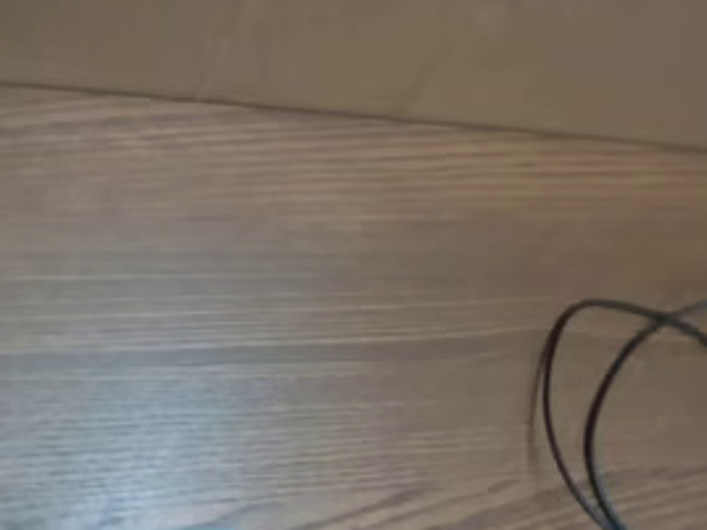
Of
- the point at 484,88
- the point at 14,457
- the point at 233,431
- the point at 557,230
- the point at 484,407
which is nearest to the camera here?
the point at 14,457

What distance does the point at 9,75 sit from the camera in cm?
49.7

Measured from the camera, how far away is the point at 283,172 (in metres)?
0.567

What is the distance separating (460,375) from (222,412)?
0.167m

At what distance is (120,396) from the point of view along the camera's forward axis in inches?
18.40

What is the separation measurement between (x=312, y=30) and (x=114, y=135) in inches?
5.31

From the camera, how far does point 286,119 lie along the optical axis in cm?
58.4

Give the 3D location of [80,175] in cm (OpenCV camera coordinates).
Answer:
(-16.3, -5.3, 50.5)

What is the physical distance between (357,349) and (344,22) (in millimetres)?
196

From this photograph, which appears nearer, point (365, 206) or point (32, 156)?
point (32, 156)

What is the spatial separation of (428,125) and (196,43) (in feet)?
0.648

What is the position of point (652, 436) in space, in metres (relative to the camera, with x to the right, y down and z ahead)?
(0.213, 0.124, 0.625)

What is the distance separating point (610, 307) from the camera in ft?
2.136

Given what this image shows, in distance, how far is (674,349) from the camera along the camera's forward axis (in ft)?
2.178

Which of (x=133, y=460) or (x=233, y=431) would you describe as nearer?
(x=133, y=460)

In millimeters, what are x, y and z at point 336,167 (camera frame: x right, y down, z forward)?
(-13, -65, 587)

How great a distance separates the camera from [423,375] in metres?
0.559

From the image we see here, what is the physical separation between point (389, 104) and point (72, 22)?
224mm

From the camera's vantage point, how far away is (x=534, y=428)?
1.911 feet

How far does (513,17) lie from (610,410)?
27.7 cm

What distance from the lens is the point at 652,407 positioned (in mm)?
635

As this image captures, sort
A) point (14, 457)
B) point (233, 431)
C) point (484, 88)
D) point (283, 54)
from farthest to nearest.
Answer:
point (484, 88) > point (283, 54) > point (233, 431) > point (14, 457)

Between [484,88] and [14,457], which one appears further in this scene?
[484,88]
